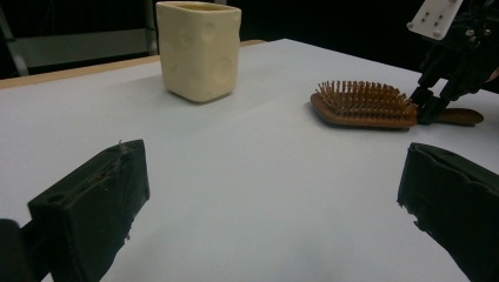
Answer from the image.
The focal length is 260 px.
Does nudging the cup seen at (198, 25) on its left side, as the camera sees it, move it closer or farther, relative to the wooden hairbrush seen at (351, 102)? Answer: closer
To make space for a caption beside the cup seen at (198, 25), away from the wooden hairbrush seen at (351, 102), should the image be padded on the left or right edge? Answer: left
